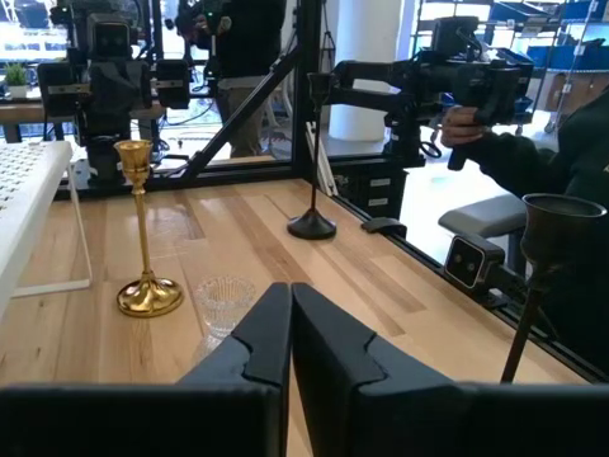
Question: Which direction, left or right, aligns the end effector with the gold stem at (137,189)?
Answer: left

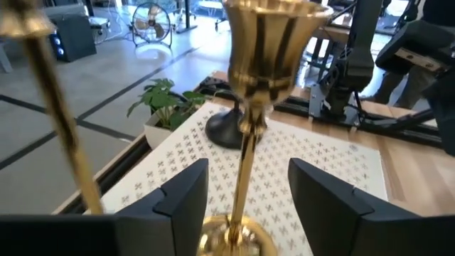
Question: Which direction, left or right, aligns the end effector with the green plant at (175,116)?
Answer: left

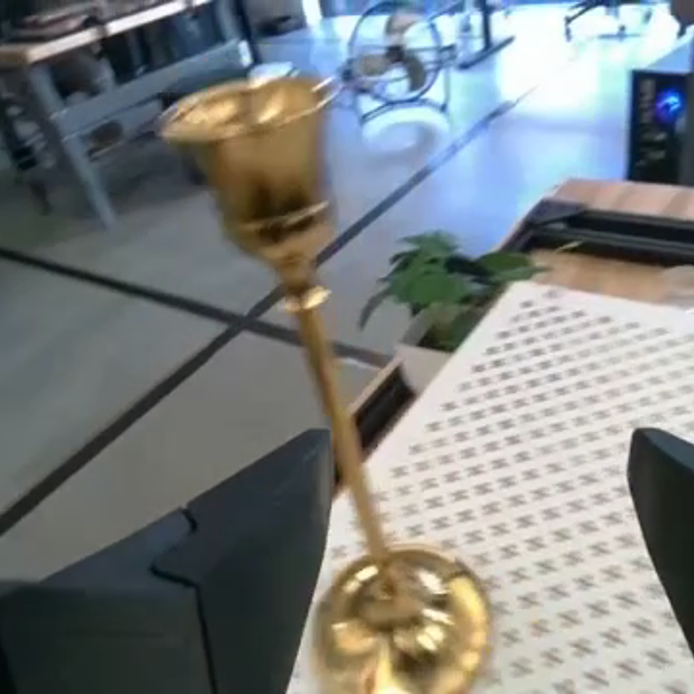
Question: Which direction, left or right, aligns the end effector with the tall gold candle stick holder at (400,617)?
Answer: left

